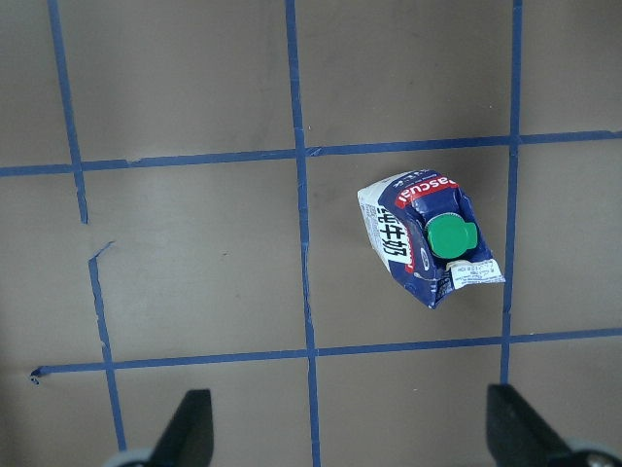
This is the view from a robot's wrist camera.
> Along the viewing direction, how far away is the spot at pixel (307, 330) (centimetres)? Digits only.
54.1
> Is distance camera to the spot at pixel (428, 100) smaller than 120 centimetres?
Yes
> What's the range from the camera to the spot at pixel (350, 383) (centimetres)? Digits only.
55.8
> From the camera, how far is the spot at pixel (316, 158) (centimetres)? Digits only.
49.8
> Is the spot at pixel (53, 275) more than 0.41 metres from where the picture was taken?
Yes
